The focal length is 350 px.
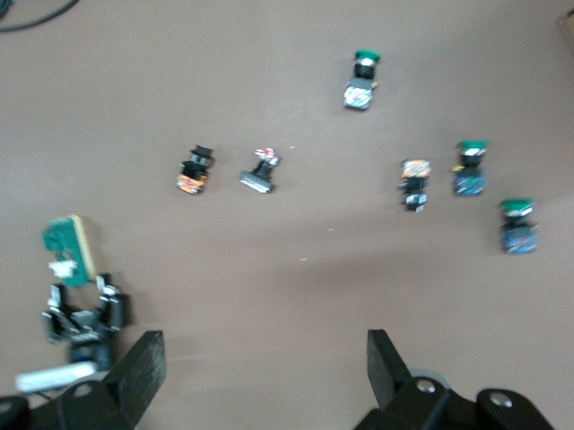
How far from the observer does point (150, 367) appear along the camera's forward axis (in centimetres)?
13.4

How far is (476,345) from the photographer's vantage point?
0.553 m

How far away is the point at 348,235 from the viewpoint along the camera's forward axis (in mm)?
554

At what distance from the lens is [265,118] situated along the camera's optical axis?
21.36 inches

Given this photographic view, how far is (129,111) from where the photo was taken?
1.875ft

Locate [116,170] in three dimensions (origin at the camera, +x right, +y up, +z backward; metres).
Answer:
(-0.296, 0.079, -0.591)

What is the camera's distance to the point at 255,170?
54.1cm

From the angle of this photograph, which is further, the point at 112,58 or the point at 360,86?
the point at 112,58

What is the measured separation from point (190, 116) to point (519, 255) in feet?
1.826

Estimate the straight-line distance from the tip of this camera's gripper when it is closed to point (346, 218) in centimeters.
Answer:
40.3

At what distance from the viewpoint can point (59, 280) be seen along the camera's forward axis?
2.119 feet

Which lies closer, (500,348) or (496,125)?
(496,125)

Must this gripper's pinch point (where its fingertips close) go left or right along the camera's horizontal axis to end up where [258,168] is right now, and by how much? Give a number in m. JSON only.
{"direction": "left", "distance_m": 0.036}

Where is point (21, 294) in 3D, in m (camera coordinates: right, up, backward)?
(-0.516, -0.150, -0.663)

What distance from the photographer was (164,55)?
54.9 cm

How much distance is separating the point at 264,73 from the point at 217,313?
40.7 centimetres

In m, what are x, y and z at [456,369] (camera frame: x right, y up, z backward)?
(0.274, -0.251, -0.564)

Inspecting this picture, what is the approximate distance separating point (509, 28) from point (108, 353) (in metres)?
0.817

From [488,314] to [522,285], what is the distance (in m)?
0.068

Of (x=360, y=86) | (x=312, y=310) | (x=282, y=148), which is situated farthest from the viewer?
(x=312, y=310)

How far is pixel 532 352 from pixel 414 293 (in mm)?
205

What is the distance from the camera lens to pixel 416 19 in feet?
1.611

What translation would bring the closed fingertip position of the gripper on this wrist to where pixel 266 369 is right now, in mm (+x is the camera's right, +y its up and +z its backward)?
(-29, -211, -447)

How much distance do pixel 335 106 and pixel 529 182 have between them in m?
0.306

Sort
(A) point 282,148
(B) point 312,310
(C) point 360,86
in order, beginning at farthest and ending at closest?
1. (B) point 312,310
2. (A) point 282,148
3. (C) point 360,86

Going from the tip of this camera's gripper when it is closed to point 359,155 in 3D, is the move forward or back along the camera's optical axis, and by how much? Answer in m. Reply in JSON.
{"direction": "forward", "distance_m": 0.368}

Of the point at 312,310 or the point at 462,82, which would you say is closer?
the point at 462,82
